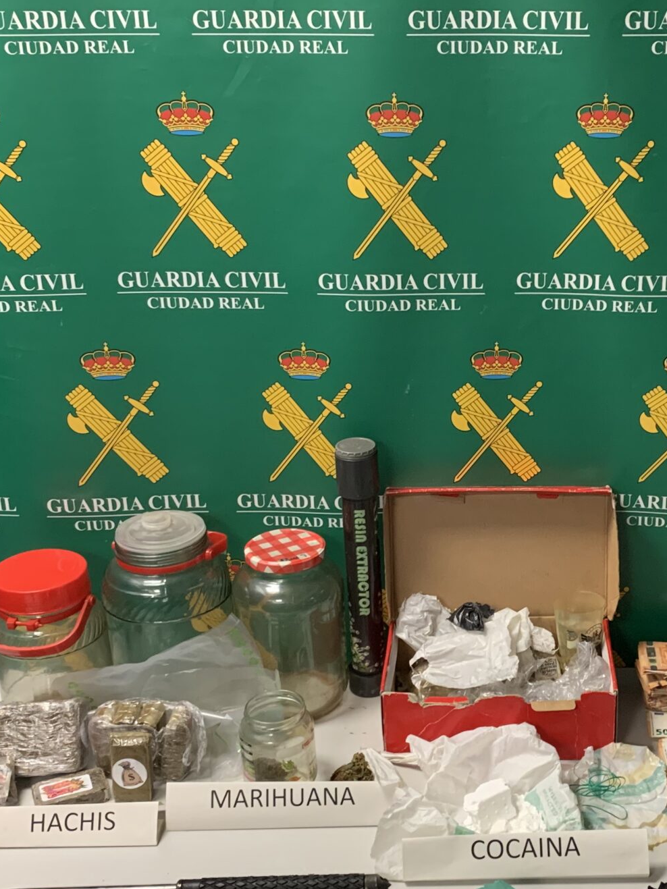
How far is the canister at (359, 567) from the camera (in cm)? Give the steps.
Endpoints: (354, 438), (373, 697)
True span ≈ 38.0 cm
Span in pixels = √((373 - 354)² + (697 - 438)²) = 260 px
Focal length ≈ 1300 px
Distance from the camera = focal length · true span / span in pixels = 1300 · 38.0 / 260 = 190.0 cm
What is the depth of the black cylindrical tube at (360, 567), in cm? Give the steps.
Endpoints: (355, 437), (371, 697)
True span ≈ 38.1 cm
Span in pixels = √((371 - 355)² + (697 - 437)²) = 260 px
Distance from the camera = focal length · true span / span in pixels = 1300 · 38.1 / 260 = 190.5 cm
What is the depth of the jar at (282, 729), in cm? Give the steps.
Endpoints: (278, 690), (278, 781)
True span ≈ 12.4 cm
Span in pixels = 781 - 690 = 91 px
Distance from the camera = focal length · true span / span in pixels = 1300 · 12.4 / 91 = 177.1 cm
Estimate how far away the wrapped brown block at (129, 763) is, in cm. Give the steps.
Endpoints: (131, 725), (131, 802)
True span ≈ 10.3 cm
Span in pixels = 802 - 725 = 77 px
Distance from the camera = focal length · true span / span in pixels = 1300 · 10.3 / 77 = 173.9 cm
